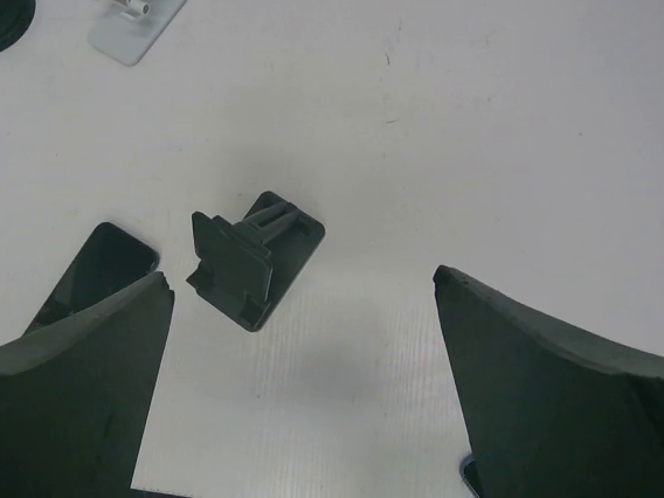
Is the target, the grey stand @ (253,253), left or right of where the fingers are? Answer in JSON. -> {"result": "left"}
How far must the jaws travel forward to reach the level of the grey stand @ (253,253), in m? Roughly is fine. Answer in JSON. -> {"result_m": 0.10}
